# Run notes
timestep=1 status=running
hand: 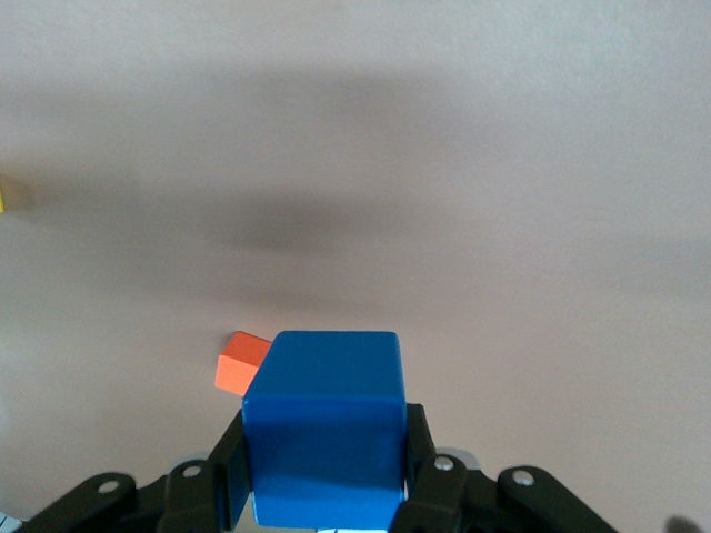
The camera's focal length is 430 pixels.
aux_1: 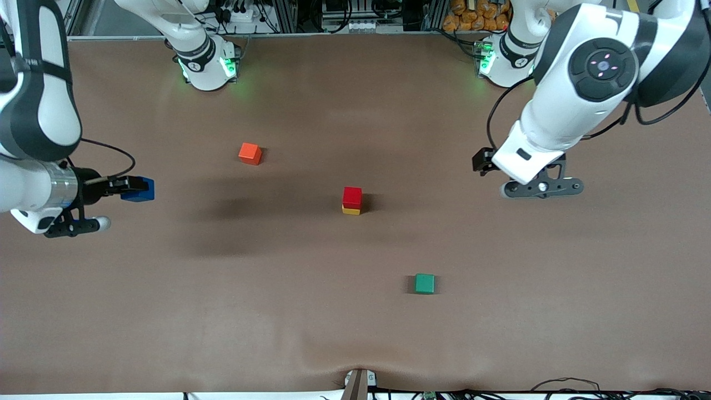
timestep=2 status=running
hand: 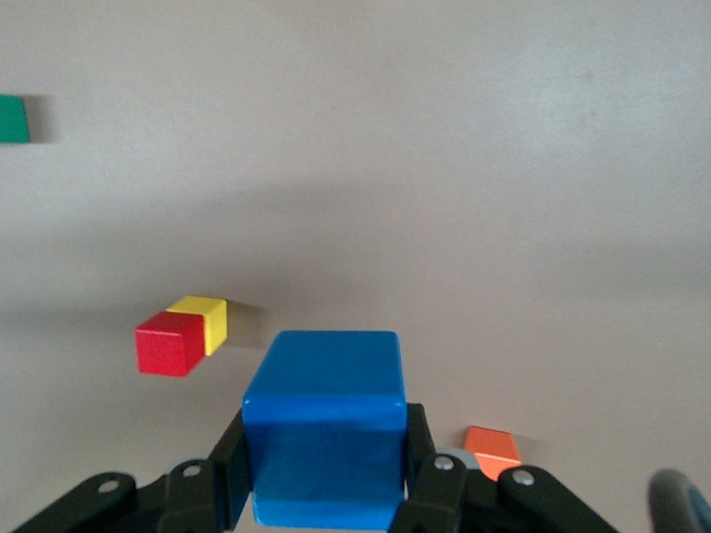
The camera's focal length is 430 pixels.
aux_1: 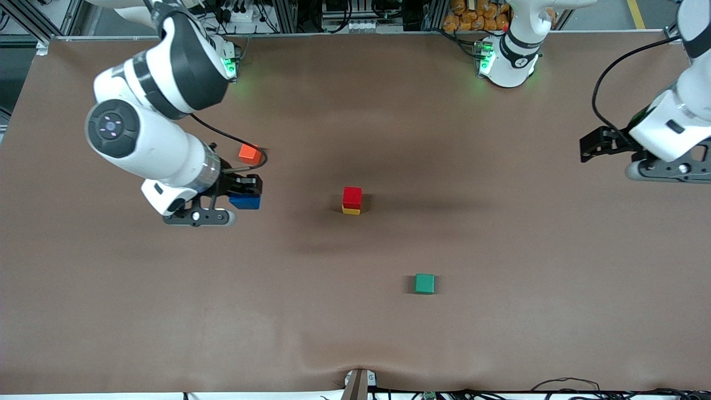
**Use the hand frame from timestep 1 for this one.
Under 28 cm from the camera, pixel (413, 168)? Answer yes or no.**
No

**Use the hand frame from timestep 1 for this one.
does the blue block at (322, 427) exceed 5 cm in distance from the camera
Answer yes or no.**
Yes

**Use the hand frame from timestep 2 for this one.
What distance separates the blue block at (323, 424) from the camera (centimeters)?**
13 cm or so.

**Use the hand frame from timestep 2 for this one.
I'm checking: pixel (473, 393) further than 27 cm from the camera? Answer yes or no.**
Yes

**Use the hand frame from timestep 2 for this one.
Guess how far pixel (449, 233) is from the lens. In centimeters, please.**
It's about 45 cm away.

